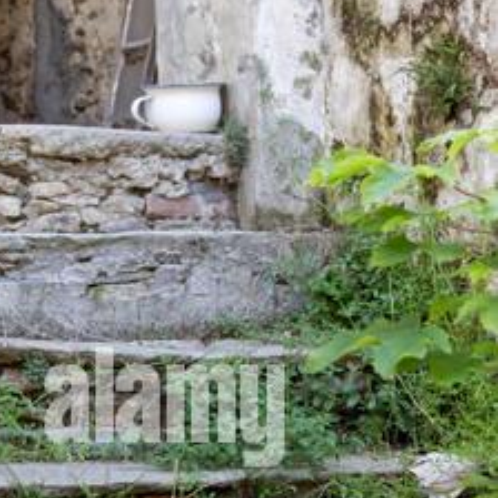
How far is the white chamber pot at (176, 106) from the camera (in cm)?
486.3
